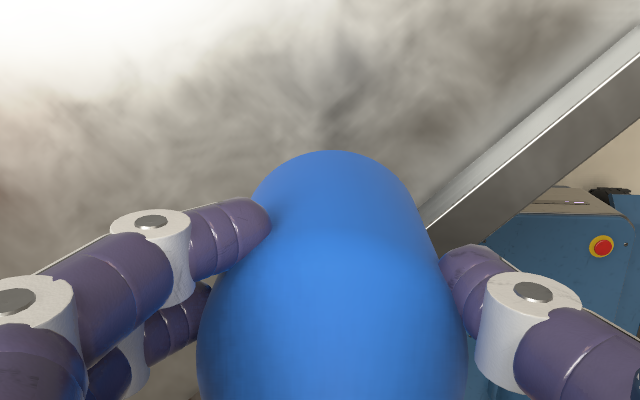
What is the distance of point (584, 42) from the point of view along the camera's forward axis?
0.902 ft

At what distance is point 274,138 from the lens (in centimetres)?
29.5

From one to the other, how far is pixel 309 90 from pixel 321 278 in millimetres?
202

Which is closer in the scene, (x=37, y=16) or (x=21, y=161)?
(x=37, y=16)

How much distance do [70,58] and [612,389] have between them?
296mm

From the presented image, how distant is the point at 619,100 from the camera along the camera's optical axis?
0.256 meters

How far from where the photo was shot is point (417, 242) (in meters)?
0.122

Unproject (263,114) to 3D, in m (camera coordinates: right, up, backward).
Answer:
(-0.033, 0.050, -0.290)

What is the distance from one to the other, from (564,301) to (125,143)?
0.263 meters

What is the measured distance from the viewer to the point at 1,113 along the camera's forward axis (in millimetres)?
291

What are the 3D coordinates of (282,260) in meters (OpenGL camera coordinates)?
(-0.008, -0.013, -0.105)

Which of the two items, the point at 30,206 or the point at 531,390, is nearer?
the point at 531,390

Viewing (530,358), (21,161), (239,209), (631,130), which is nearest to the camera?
(530,358)

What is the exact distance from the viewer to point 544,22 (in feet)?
0.891

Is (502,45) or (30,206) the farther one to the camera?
(30,206)

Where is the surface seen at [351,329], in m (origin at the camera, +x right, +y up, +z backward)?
(0.006, -0.024, -0.091)

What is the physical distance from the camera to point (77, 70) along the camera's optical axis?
28.2cm

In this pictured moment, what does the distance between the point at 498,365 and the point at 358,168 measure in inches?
2.98

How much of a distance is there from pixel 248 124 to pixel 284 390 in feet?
0.739

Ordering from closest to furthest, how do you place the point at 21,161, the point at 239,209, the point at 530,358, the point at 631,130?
the point at 530,358 < the point at 239,209 < the point at 21,161 < the point at 631,130

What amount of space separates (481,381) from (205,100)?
1.016 m

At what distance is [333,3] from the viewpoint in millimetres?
269

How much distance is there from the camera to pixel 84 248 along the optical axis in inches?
3.62
